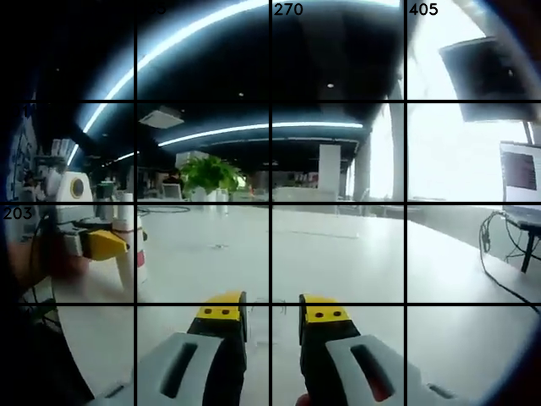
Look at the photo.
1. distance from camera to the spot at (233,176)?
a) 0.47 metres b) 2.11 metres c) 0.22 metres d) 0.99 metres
d
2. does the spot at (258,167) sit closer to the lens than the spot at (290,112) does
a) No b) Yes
a
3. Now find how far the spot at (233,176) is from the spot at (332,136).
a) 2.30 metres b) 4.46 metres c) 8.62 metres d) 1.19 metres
b
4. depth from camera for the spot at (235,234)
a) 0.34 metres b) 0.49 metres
b
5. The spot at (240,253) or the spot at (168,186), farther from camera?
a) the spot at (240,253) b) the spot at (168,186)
b
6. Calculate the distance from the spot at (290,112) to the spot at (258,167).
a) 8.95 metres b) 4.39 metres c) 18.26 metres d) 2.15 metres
d
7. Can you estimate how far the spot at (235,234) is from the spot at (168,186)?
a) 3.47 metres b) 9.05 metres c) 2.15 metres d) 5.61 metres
a
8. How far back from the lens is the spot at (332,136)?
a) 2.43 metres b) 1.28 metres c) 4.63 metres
c
